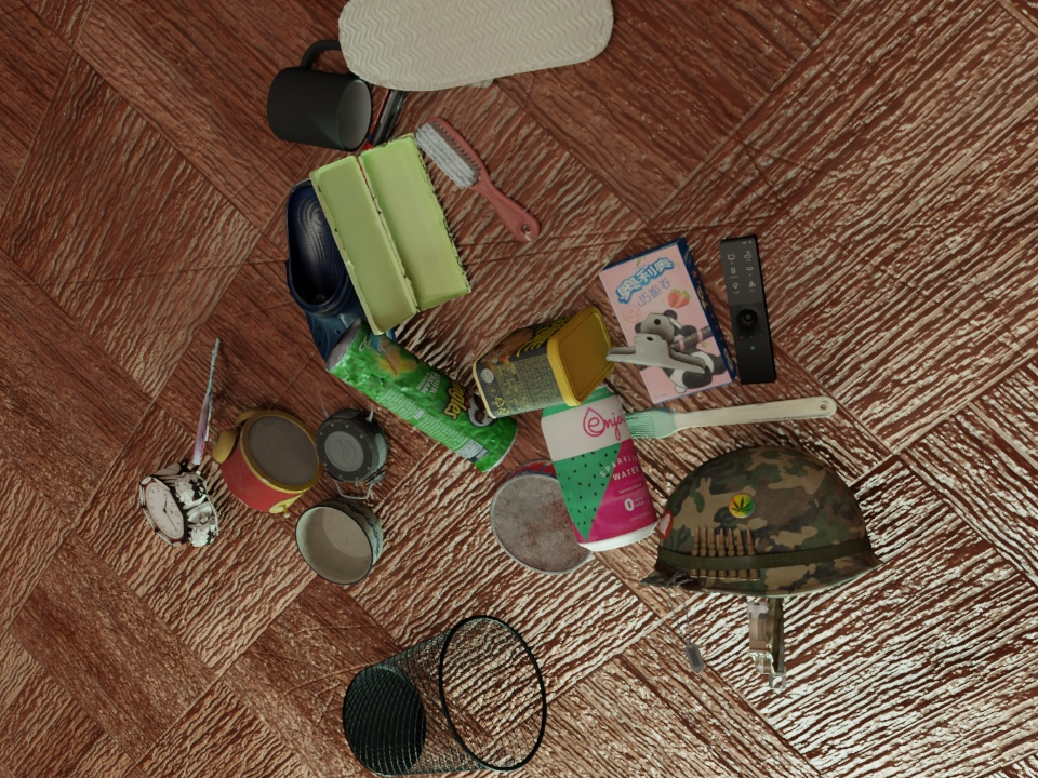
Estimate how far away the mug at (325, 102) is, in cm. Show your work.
Opposite edges: (327, 39), (327, 148)
Physical size parallel to the image plane: about 11.8 cm
Apparent size = 148 - 39 = 109 px
Focal length: about 990 px
Distance from the camera = focal length * physical size / apparent size = 990 * 11.8 / 109 = 107.2 cm
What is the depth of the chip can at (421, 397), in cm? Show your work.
Opposite edges: (338, 340), (509, 451)
Physical size parallel to the image plane: about 22.7 cm
Apparent size = sqrt((509 - 338)^2 + (451 - 340)^2) = 204 px
Distance from the camera = focal length * physical size / apparent size = 990 * 22.7 / 204 = 110.2 cm
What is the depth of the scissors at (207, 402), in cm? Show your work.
Opposite edges: (220, 339), (196, 468)
Physical size parallel to the image plane: about 17.2 cm
Apparent size = sqrt((220 - 196)^2 + (468 - 339)^2) = 131 px
Distance from the camera = focal length * physical size / apparent size = 990 * 17.2 / 131 = 130.0 cm
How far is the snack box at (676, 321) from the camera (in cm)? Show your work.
Opposite edges: (635, 255), (688, 394)
Physical size parallel to the image plane: about 15.2 cm
Apparent size = sqrt((688 - 635)^2 + (394 - 255)^2) = 149 px
Distance from the camera = focal length * physical size / apparent size = 990 * 15.2 / 149 = 101.0 cm
